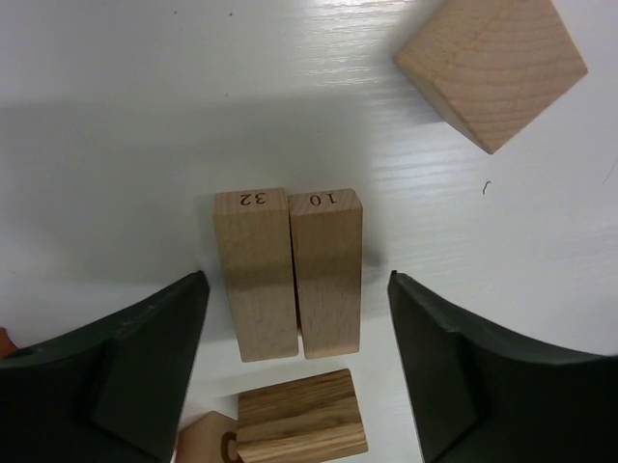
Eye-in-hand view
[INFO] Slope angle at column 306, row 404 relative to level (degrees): 88 deg
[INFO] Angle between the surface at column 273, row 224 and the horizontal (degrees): 5 deg
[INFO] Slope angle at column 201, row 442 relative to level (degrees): 87 deg
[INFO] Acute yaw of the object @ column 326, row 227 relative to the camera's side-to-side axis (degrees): 87 deg
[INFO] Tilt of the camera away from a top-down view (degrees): 34 deg
